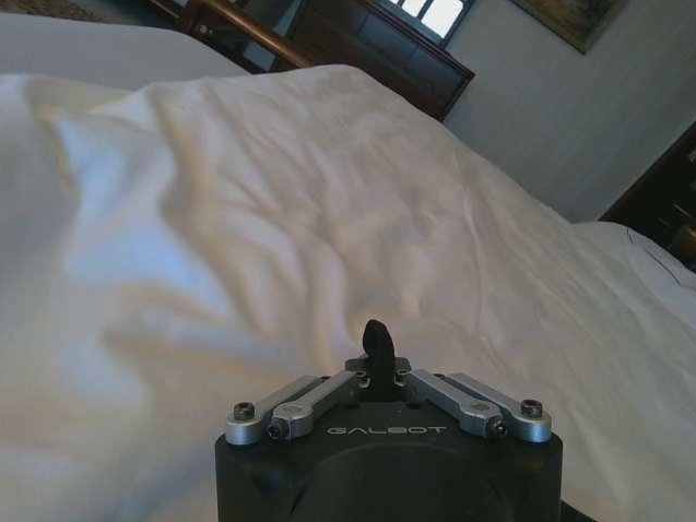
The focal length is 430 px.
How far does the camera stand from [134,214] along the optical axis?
0.238m

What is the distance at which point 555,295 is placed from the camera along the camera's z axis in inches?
22.05

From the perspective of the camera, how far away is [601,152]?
10.572 ft

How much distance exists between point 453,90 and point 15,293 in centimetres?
292.5

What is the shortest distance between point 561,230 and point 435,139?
42.3 cm

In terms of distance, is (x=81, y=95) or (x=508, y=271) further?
(x=508, y=271)

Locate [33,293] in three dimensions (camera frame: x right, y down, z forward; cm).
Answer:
(-13.4, 1.4, 18.3)

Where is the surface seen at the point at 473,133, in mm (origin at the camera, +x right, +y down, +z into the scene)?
(960, -972, 3290)

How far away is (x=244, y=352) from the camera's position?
205mm

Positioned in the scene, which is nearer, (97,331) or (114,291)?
(97,331)

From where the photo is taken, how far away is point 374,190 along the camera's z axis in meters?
0.476

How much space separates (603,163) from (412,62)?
1702mm

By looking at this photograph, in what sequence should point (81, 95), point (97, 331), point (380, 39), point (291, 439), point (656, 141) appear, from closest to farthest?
point (291, 439)
point (97, 331)
point (81, 95)
point (380, 39)
point (656, 141)

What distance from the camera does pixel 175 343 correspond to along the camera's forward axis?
0.622 feet

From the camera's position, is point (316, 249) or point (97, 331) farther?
point (316, 249)

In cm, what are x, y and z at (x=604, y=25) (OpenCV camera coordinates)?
(172.8, -158.6, 288.9)

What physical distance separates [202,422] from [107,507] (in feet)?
0.142

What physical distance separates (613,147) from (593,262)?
2.789 meters

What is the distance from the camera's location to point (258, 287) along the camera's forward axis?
0.796ft

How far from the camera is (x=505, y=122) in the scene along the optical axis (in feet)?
10.592

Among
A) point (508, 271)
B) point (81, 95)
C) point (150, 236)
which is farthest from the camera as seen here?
point (508, 271)

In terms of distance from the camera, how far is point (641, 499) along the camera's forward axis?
0.977 feet

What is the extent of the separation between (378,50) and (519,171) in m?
1.459
